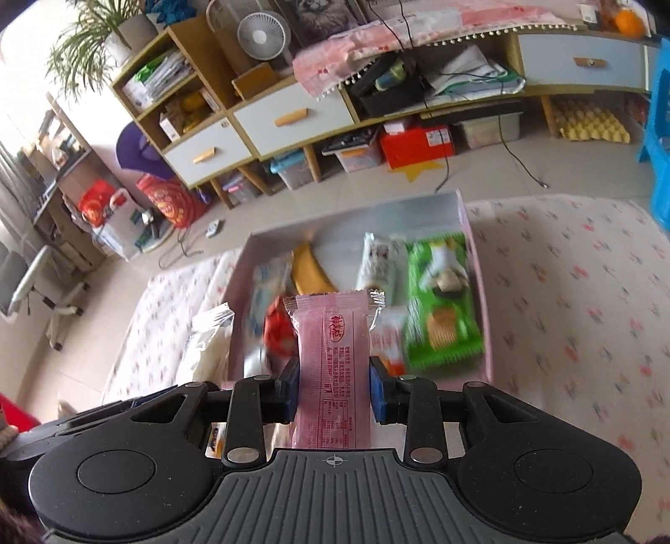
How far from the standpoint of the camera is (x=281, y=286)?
1.083 ft

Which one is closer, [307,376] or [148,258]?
[307,376]

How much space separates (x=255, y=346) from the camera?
11.56 inches

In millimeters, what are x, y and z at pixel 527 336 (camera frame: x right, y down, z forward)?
(154, 38, 216)

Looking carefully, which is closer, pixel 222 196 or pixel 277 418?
pixel 277 418

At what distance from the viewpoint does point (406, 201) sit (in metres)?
0.305

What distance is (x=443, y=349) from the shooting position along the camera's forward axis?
21.4cm

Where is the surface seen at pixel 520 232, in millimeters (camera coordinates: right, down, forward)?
(187, -58, 274)

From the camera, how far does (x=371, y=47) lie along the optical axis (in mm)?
669

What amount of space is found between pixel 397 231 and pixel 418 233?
0.023m

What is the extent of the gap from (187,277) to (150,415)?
450mm

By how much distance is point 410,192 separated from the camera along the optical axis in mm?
888

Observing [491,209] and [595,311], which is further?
[491,209]

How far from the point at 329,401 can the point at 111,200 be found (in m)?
1.798

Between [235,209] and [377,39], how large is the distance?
2.989ft

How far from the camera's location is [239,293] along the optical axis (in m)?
0.339

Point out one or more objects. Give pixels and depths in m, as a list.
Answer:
- pink snack packet (333,360): 0.128 m
- floral cloth (586,318): 0.198 m
- white packet (210,339): 0.286 m
- yellow packet (308,268): 0.338 m
- green packet (442,306): 0.218 m

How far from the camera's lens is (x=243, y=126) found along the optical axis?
92.8 cm
